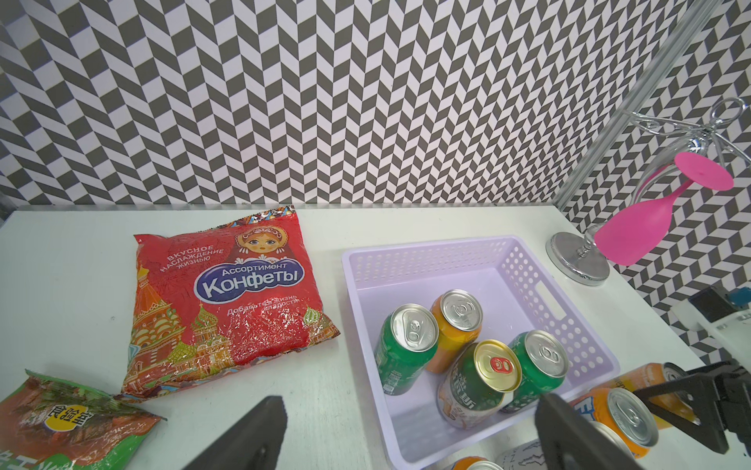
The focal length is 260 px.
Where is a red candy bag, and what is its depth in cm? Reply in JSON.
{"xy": [228, 309], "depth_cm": 31.5}
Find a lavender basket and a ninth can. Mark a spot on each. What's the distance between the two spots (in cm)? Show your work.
Lavender basket: pixel (392, 276), depth ≈ 45.7 cm
Ninth can: pixel (483, 374), depth ≈ 28.0 cm
Gap across the image ≈ 12.6 cm
Depth gap = 45.7 − 28.0 = 17.7 cm
Total distance = √(gap across the image² + depth gap²) = √(12.6² + 17.7²) = 21.7 cm
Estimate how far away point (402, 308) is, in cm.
30.3
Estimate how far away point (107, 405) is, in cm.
25.4
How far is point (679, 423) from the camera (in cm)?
28.7
